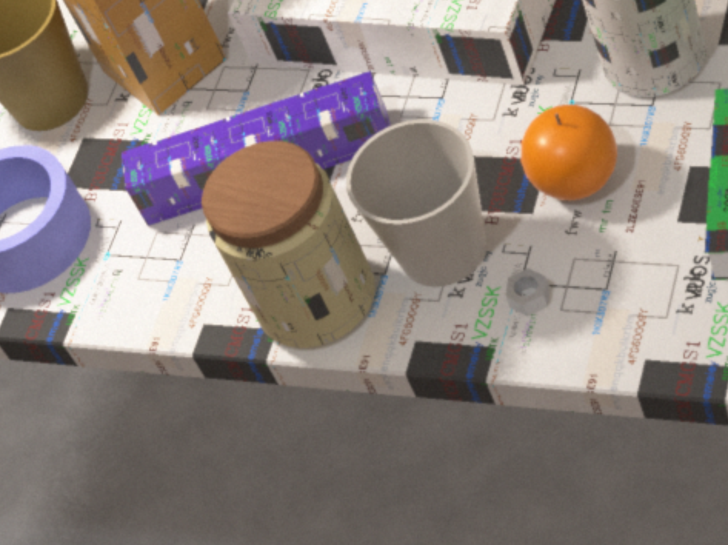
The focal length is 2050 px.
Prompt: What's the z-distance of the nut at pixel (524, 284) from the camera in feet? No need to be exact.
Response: ~4 feet

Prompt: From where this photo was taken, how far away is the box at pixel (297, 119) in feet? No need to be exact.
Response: ~5 feet

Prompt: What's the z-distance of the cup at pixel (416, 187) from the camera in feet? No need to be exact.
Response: ~5 feet

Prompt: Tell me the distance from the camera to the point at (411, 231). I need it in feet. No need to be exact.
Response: ~4 feet

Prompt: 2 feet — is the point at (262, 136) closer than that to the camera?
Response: no

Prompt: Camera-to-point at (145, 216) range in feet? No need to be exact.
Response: ~5 feet

